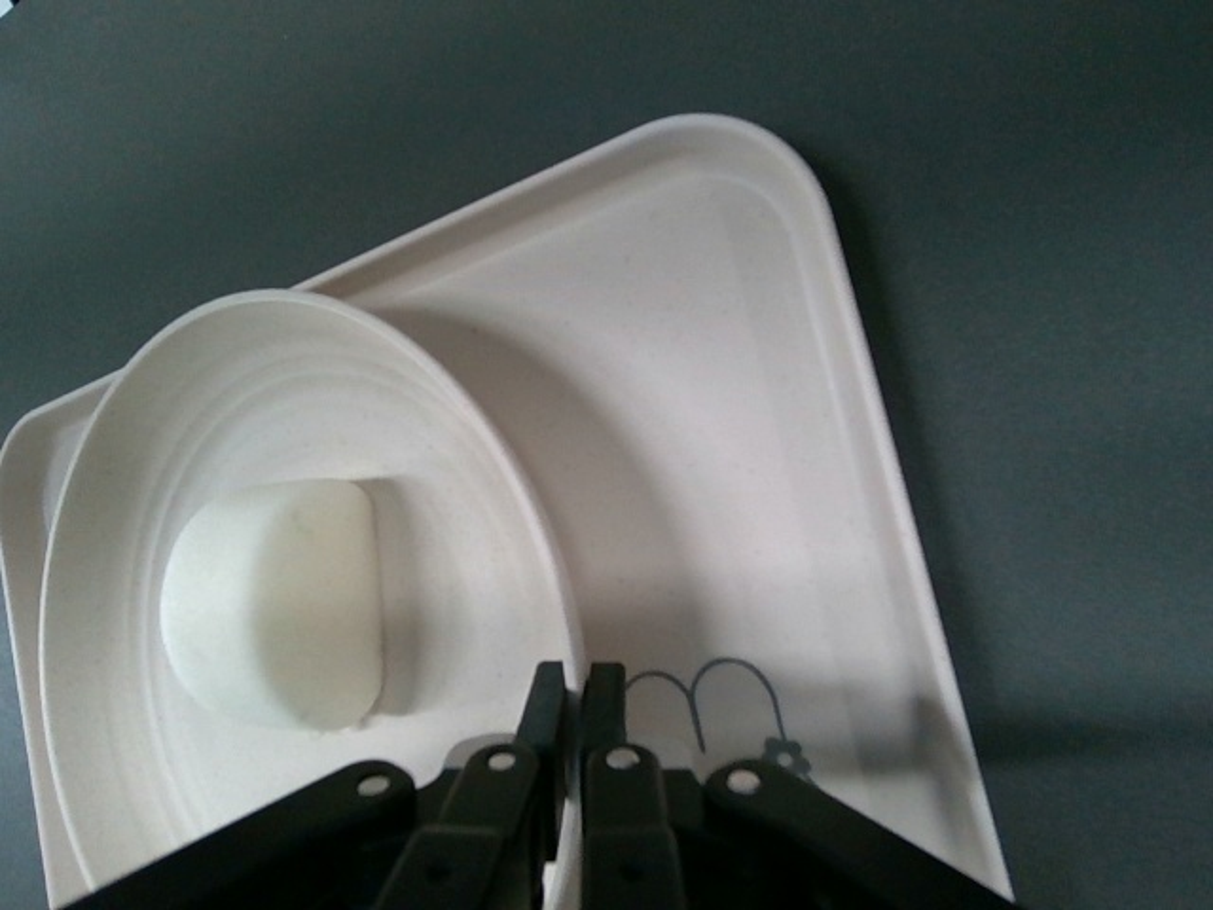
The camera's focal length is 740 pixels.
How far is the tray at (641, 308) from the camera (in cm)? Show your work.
Actual size ~ 16.9 cm
Opposite edges: (522, 183), (990, 817)
Apparent size = sqrt((990 - 522)**2 + (817 - 183)**2) = 788 px
Depth = focal length * actual size / apparent size = 740 * 16.9 / 788 = 15.9 cm
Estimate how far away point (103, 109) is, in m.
0.251
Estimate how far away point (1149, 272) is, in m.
0.135
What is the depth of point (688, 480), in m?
0.168
